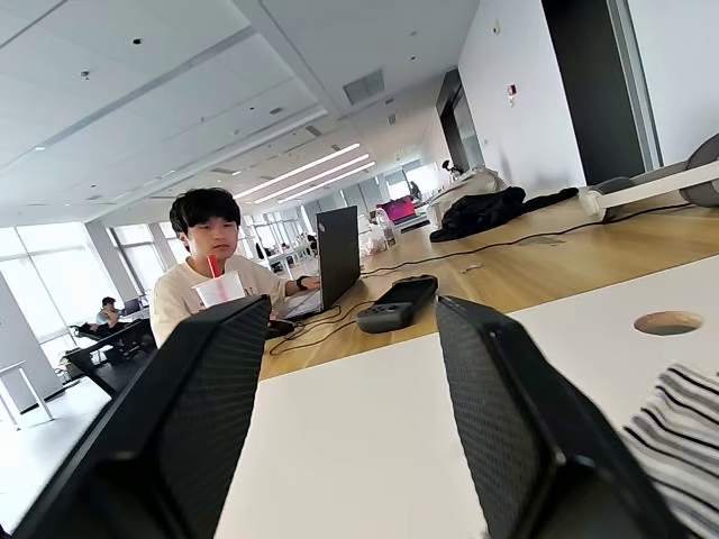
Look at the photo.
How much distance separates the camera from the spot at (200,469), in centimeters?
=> 6.4 centimeters
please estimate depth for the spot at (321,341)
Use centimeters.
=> 62.3 centimeters
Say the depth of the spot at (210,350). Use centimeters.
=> 6.8 centimeters
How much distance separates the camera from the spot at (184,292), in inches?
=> 40.3 inches
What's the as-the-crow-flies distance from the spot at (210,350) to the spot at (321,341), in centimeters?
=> 56.4 centimeters
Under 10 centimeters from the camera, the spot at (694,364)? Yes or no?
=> No
